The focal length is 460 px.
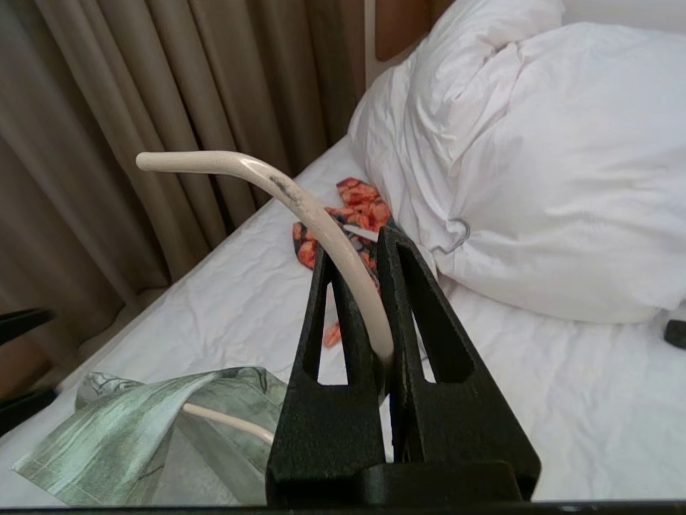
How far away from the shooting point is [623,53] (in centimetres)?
85.4

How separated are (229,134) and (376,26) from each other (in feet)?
2.306

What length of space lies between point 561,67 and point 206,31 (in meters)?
1.249

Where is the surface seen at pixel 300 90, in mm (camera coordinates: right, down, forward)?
(-187, -722, 1983)

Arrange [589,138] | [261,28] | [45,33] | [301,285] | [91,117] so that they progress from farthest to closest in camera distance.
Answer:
[261,28] → [91,117] → [45,33] → [301,285] → [589,138]

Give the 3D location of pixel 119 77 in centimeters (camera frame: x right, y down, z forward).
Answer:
(-71.2, -57.2, 143.6)

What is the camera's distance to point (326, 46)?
202.1 cm

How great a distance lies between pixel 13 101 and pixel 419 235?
4.271 ft

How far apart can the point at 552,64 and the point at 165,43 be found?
124.6 centimetres

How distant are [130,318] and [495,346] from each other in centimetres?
152.7

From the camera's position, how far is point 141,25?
1.441m

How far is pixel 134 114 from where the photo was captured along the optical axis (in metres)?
1.510

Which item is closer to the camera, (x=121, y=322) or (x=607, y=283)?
(x=607, y=283)

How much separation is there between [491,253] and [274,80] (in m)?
1.403

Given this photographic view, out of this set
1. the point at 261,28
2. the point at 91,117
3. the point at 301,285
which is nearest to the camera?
the point at 301,285

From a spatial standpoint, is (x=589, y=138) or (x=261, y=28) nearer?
(x=589, y=138)

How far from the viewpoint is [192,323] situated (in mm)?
1025

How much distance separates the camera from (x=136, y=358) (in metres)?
0.971

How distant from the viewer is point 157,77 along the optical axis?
60.26 inches

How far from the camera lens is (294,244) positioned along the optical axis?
1.166 meters

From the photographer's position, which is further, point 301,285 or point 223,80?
point 223,80

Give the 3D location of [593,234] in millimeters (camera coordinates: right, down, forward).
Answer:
(436, -40, 808)

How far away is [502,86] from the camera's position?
0.914m
